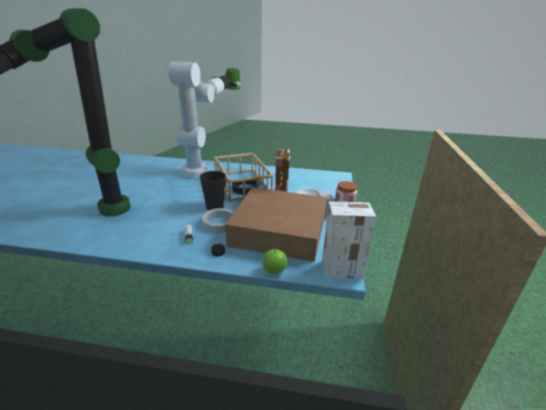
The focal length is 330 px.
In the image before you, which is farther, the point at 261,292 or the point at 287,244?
the point at 261,292

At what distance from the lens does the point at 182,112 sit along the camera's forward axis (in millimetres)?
1174

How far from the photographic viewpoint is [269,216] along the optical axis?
900 mm

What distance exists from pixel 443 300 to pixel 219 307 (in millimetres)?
1182

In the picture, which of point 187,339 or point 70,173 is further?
point 187,339

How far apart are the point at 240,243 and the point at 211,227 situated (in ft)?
0.40

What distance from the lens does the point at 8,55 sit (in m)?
0.78

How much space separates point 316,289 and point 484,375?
1.26 meters

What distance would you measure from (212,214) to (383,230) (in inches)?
73.50

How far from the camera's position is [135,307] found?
1797mm

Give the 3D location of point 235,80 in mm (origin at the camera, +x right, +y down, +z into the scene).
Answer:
(-184, -602, 1584)

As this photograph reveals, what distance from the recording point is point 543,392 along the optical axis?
4.689 ft

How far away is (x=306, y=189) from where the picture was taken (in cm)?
117.7

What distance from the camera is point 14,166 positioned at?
134.8 centimetres

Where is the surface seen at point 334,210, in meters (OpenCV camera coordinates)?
(0.138, 0.012, 0.727)

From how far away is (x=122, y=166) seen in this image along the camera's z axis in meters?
1.38

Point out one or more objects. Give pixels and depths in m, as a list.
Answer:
- cup (213, 189): 1.012 m
- box (281, 170): 1.021 m
